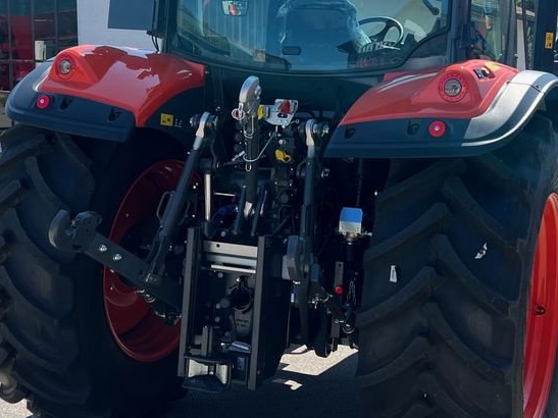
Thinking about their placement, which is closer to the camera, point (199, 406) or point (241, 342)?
point (241, 342)

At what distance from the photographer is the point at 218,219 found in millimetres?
3752

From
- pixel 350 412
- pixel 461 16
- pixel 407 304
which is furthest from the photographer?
pixel 350 412

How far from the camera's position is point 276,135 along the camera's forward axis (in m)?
3.61

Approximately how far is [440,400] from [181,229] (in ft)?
4.19

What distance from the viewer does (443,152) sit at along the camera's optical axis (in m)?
3.06

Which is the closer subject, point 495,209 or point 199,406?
point 495,209

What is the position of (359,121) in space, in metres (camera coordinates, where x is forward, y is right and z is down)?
(3.27, 0.27, -0.29)

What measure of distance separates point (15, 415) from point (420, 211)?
7.64 ft

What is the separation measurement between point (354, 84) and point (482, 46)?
631mm

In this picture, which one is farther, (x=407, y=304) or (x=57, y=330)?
(x=57, y=330)

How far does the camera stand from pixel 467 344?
3.15m

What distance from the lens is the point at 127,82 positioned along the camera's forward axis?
3882 millimetres

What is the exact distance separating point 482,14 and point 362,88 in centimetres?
70

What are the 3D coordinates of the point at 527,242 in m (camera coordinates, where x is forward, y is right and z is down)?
(3.20, 0.82, 0.11)

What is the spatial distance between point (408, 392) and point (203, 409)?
5.57ft

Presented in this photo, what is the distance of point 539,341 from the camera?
4.16m

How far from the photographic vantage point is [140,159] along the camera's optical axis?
410cm

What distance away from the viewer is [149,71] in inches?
157

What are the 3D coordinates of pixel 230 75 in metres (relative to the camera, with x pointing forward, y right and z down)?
(4.07, -0.20, -0.55)

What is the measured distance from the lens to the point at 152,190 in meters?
4.30

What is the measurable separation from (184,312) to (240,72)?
105 centimetres

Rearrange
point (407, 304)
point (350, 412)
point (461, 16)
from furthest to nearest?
point (350, 412) → point (461, 16) → point (407, 304)
